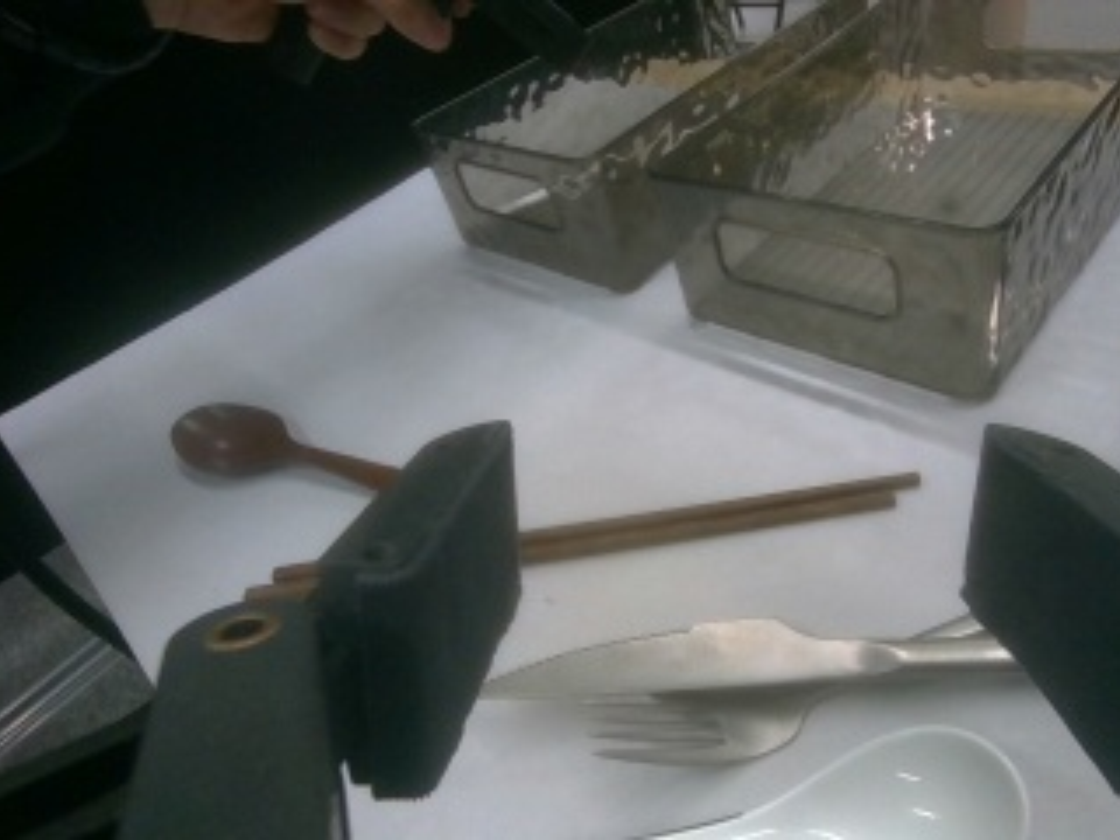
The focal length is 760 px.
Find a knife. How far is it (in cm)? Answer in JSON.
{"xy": [722, 656], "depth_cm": 22.0}
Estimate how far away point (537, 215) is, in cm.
40.2
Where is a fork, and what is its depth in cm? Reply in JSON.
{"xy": [694, 726], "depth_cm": 21.8}
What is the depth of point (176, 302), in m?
1.031
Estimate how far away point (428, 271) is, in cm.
46.9
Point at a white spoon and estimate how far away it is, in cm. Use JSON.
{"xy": [929, 785], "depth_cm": 18.4}
